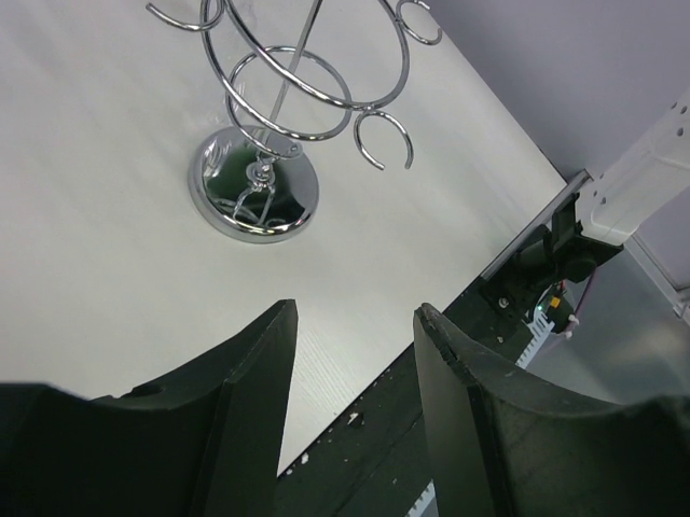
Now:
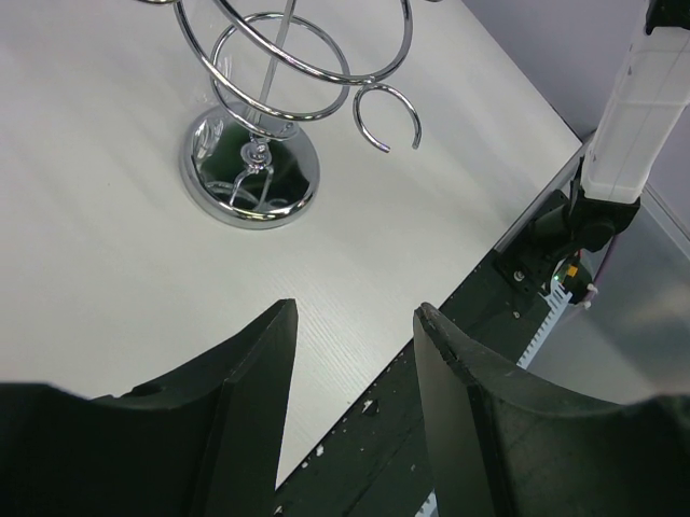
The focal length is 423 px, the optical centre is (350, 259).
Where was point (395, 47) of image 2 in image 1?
[394, 86]
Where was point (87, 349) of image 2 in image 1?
[88, 345]
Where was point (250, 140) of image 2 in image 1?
[256, 160]
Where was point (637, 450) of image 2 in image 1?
on the gripper
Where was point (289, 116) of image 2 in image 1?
[295, 135]
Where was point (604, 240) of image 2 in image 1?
[586, 274]
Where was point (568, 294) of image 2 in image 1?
[551, 323]
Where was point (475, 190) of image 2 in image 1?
[465, 220]
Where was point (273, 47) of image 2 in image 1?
[286, 72]
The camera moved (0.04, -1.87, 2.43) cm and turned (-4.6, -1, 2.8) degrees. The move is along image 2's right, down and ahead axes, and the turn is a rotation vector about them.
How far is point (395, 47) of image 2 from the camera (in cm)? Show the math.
Match in image 1: (394, 86)
Lens distortion: small
Corrected for the turn = (394, 86) rotated by (4.6, 1, -2.8) degrees = (394, 42)
Parallax in y = 42 - 47 = -5 px, too small to triangulate
Estimated depth ≈ 60.9 cm
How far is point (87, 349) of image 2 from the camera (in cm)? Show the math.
Match in image 1: (88, 345)
Lens distortion: small
Corrected for the turn = (88, 345) rotated by (4.6, 1, -2.8) degrees = (105, 322)
Parallax in y = 322 - 349 = -27 px
Pixels from centre = 322 - 259 = 63 px
Depth = (focal length * move down - pixels from centre * move ahead) / parallax = (423 * (-1.87) - 63 * 2.43) / (-27) = (-791.01 - 153.09) / (-27) = -944.1 / (-27) = 35.0 cm
